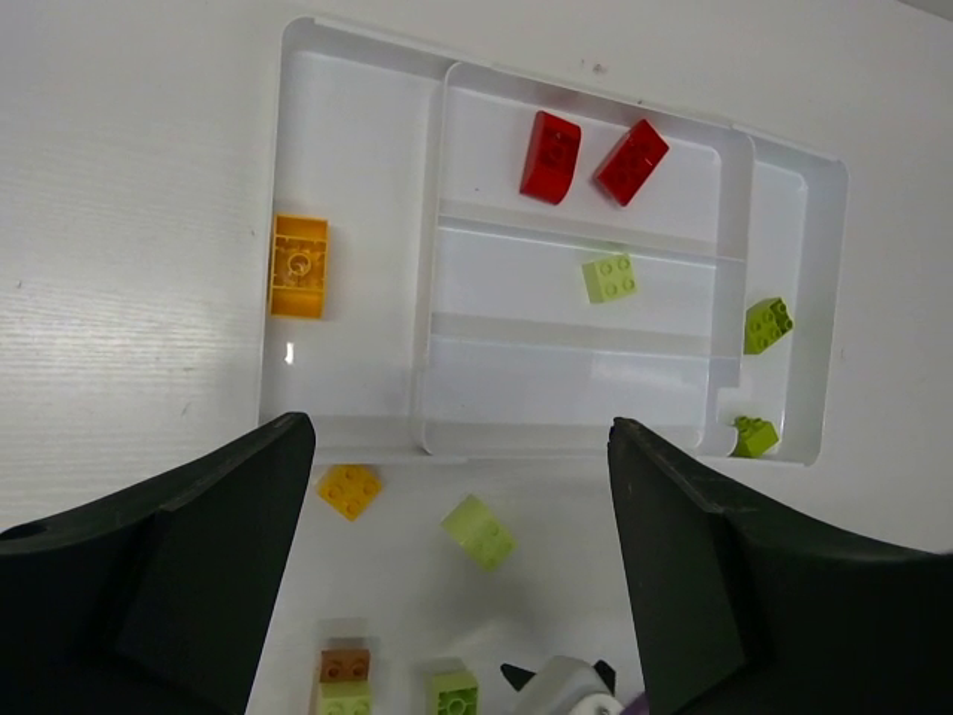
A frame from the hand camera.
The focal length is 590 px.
If the photo is rotated 90 degrees clockwise, which ends up farther left: the light green lego brick seen at (454, 691) or the orange lego seen at (349, 487)?
Answer: The light green lego brick.
Printing this photo line by line beginning at the top, would the orange lego seen at (349, 487) start printing earlier than the light green lego brick seen at (454, 691)?
Answer: Yes.
